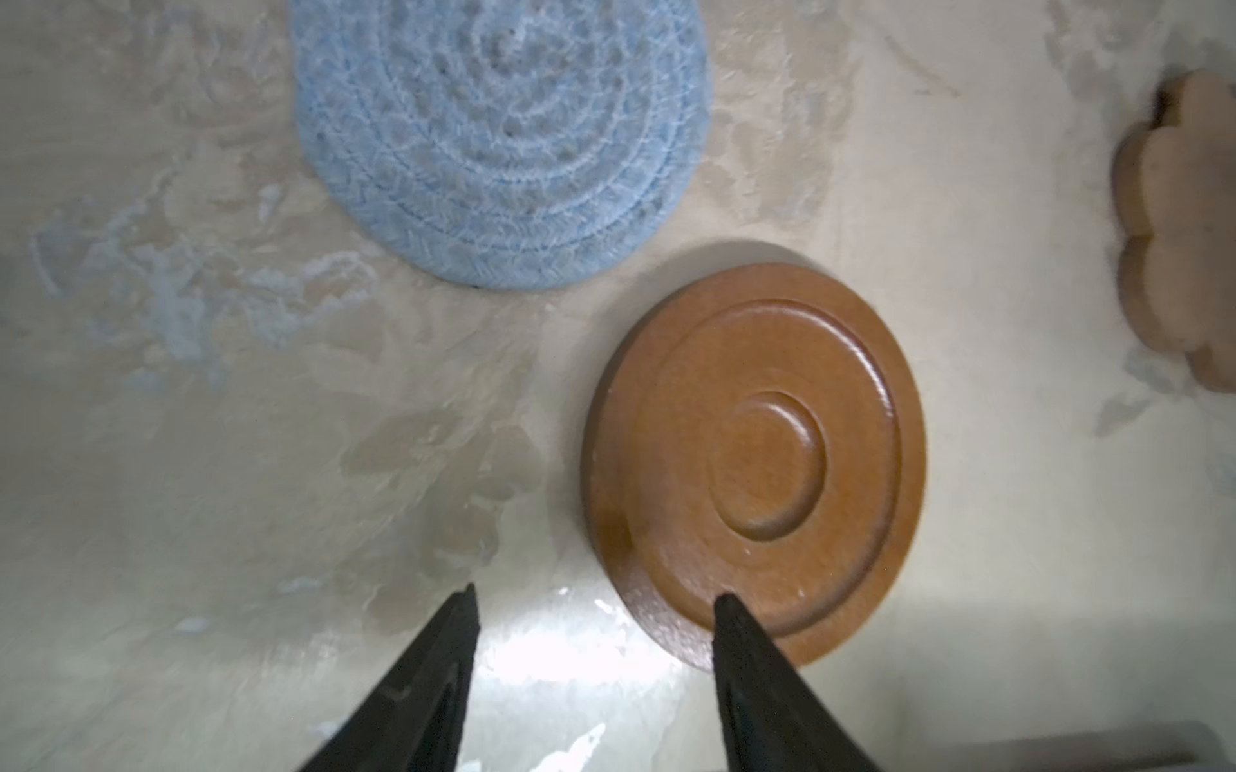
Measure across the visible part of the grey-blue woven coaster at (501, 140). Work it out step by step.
Real size ≈ 9.9 cm
Edges: (302, 145), (702, 145)
Size in the image = 702 - 302 = 400 px
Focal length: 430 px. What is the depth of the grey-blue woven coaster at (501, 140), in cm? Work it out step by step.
Distance from the camera = focal length · real size / size in the image = 430 · 9.9 / 400 = 10.6 cm
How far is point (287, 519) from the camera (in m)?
0.103
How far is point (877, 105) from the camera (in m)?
0.141
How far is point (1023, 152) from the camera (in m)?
0.158
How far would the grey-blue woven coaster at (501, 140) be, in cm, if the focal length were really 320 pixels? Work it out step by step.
Distance from the camera = focal length · real size / size in the image = 320 · 9.9 / 400 = 7.9 cm
